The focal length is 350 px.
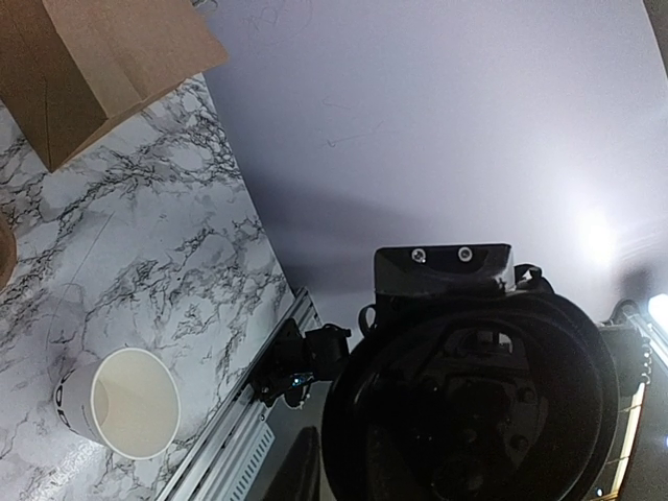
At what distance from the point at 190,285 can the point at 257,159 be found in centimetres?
36.0

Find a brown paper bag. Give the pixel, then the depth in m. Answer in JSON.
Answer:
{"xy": [94, 63], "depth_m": 0.231}

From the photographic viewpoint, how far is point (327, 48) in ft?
2.016

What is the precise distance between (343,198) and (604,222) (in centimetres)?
57.3

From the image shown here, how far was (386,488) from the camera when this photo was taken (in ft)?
0.203

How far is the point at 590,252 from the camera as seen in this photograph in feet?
2.095

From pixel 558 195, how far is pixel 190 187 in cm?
68.9

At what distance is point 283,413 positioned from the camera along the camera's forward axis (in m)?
0.576

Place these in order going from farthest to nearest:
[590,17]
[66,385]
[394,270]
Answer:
[590,17] → [66,385] → [394,270]

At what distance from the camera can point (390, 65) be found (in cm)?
60.3

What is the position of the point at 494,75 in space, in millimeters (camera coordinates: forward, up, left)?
(568, 346, -293)

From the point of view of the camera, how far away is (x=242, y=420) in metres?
0.476

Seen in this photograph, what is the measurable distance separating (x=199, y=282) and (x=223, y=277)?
6.1 centimetres

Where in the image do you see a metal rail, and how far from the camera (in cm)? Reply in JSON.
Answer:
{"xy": [240, 418], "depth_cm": 47.5}

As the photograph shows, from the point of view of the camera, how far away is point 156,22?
0.322 m

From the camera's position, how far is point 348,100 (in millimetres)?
645

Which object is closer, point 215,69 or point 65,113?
point 65,113

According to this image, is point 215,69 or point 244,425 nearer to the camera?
point 244,425

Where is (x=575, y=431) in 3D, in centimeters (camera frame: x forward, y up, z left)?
(8.7, -5.6, -7.6)
